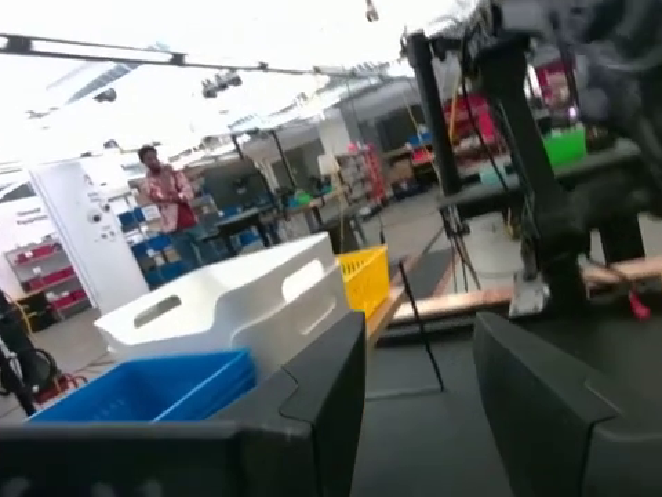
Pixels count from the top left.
- Is the white basket at column 261, row 301 or the yellow basket at column 366, row 262 located farther from the gripper's fingertips?
A: the white basket
B: the yellow basket
- B
- Would you say the gripper sits to the left of the blue basket at column 163, row 391?
A: No
B: Yes
- A
- The blue basket at column 163, row 391 is fixed. To meet it, should the yellow basket at column 366, row 262 go farther from the camera or closer to the camera? Choose one of those two.
A: closer
B: farther
- A
- Ignoring left and right, is the white basket at column 261, row 301 up or down from the blue basket at column 163, row 391 in the picture?
A: down
B: up
- B
